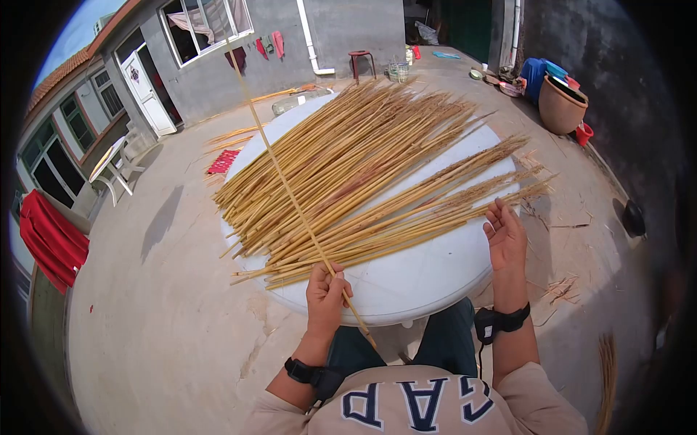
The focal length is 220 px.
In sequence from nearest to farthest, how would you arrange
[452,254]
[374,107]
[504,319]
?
[504,319], [452,254], [374,107]

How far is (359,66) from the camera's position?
2582mm

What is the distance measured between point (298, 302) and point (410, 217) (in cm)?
28.0

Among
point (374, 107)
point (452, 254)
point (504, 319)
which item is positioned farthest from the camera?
point (374, 107)

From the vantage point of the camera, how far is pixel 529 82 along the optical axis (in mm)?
1938

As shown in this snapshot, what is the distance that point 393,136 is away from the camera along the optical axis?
1.969ft

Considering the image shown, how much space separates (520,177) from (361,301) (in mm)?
529

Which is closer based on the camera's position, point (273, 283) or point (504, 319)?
point (504, 319)

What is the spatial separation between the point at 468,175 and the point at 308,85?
2876 mm

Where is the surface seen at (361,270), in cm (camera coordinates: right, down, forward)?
(2.2, 10.5, 41.3)

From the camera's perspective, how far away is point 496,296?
31.0cm

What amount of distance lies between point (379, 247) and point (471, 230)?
0.205m

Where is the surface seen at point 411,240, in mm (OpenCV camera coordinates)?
(120, 50, 426)

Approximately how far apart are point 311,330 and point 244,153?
599 mm

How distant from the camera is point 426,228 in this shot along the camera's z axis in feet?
1.433

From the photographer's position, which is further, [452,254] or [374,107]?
[374,107]

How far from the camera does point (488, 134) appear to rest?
1.984 feet

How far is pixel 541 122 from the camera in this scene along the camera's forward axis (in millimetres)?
1834

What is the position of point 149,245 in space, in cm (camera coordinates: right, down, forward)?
(-183.5, 27.8, 140.7)

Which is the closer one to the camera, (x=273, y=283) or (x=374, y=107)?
(x=273, y=283)

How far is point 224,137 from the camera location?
7.049ft

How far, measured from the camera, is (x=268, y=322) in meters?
1.026

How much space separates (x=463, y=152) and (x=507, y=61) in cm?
409.8
